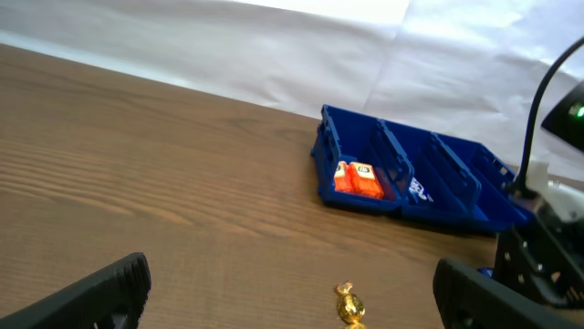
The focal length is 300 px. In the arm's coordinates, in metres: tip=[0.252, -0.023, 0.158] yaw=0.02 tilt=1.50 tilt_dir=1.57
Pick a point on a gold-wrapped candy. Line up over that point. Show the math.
Gold-wrapped candy: pixel (349, 306)
Going straight down, the gripper lands: below the image
Error right in the image ~ 0.096 m
Error up in the image ~ 0.104 m
Image right, in the arm's axes = (cos(yaw), sin(yaw)) = (cos(0.02), sin(0.02)) = (1.000, 0.020)
Image up, in the arm's axes = (-sin(yaw), cos(yaw)) = (-0.020, 1.000)
Move = error right * image right + error up * image up = 0.096 * (1.000, 0.020) + 0.104 * (-0.020, 1.000) = (0.094, 0.106) m
New position = tip + move = (0.252, -0.023) + (0.094, 0.106) = (0.346, 0.083) m
Length of the move = sqrt(0.094**2 + 0.106**2) = 0.142 m
Lined up before moving (within 0.02 m)? 0.142 >= 0.02, so no
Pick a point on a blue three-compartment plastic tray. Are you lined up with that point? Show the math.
Blue three-compartment plastic tray: pixel (443, 176)
Going straight down, the gripper lands: below the image
Error right in the image ~ 0.251 m
Error up in the image ~ 0.319 m
Image right, in the arm's axes = (cos(yaw), sin(yaw)) = (cos(0.02), sin(0.02)) = (1.000, 0.020)
Image up, in the arm's axes = (-sin(yaw), cos(yaw)) = (-0.020, 1.000)
Move = error right * image right + error up * image up = 0.251 * (1.000, 0.020) + 0.319 * (-0.020, 1.000) = (0.245, 0.324) m
New position = tip + move = (0.252, -0.023) + (0.245, 0.324) = (0.497, 0.301) m
Length of the move = sqrt(0.245**2 + 0.324**2) = 0.406 m
Lined up (within 0.02 m)? 0.406 >= 0.02, so no
